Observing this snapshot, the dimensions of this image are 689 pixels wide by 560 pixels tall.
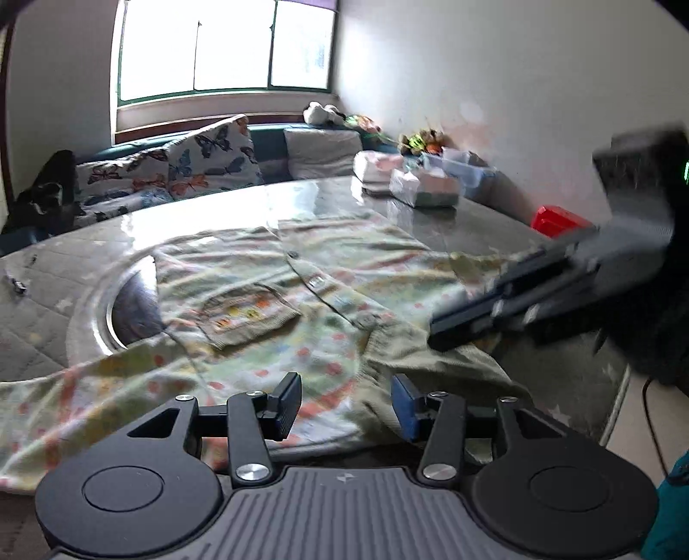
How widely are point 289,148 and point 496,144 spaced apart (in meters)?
1.359

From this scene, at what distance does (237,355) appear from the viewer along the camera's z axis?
0.225m

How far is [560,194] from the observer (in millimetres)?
1444

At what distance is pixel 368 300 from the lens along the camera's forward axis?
27.8 centimetres

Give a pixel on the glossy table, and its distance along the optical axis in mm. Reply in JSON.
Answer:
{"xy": [327, 198], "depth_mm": 573}

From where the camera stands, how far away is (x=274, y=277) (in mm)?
325

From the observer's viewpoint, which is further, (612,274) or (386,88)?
(386,88)

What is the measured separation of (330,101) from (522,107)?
6.316 ft

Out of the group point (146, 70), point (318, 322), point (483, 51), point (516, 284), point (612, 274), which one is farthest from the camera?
point (146, 70)

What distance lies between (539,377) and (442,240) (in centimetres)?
27.3

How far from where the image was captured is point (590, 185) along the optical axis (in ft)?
4.174

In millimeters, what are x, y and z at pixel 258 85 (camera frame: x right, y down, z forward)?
(-802, -1966, 2325)

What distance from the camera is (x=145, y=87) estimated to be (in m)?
1.760

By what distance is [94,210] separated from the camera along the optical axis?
47.87 inches

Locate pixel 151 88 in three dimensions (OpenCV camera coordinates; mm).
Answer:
(-1595, -1757, 1803)

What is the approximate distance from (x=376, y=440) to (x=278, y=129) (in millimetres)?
2184

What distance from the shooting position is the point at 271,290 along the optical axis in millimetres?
299

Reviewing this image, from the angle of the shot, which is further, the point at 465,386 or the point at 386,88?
the point at 386,88

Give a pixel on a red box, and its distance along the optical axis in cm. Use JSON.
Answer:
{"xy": [556, 220], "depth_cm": 124.6}
